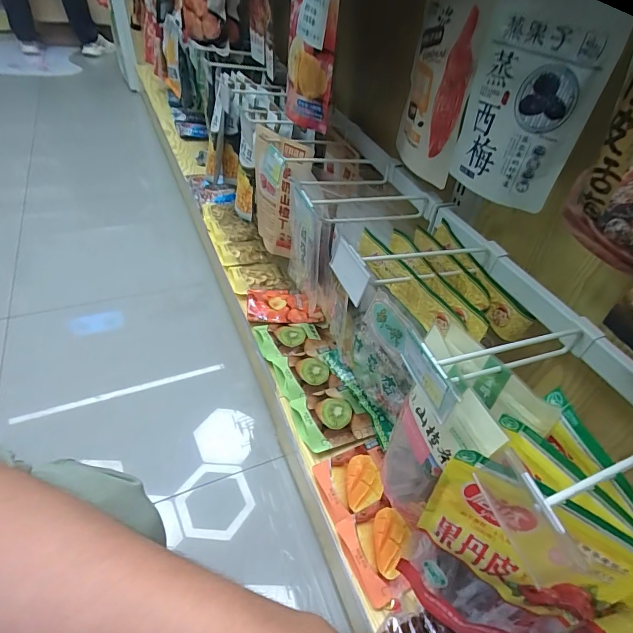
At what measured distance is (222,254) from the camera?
3.379ft

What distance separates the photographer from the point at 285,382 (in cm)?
75.2

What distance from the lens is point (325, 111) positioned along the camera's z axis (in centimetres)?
58.6

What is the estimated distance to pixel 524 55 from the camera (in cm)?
40.5

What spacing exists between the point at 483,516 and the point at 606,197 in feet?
0.961

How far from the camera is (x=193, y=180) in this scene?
4.150 ft

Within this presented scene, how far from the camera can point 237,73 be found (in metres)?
0.999

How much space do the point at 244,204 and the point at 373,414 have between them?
1.861ft

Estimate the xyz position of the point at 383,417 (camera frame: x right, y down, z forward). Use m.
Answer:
(0.106, 0.158, 0.629)

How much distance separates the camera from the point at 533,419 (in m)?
0.381

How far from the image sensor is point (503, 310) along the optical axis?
0.506 meters

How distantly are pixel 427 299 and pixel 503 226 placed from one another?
201 millimetres

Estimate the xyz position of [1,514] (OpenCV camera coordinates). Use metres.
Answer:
(-0.159, 0.101, 0.216)

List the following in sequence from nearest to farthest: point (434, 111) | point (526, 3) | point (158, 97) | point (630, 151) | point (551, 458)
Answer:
point (630, 151)
point (551, 458)
point (526, 3)
point (434, 111)
point (158, 97)

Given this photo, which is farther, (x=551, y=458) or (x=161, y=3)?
(x=161, y=3)

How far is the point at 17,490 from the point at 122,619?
0.306ft

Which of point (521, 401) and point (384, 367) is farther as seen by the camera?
point (384, 367)

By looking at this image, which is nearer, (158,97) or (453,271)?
(453,271)

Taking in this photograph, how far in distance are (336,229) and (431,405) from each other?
13.21 inches

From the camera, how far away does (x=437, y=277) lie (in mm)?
506

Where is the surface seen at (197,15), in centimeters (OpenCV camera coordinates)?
(-29.2, -74.7, 104.0)

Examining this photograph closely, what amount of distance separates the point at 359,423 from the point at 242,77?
84.7 centimetres

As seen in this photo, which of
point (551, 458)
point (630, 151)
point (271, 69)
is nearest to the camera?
point (630, 151)
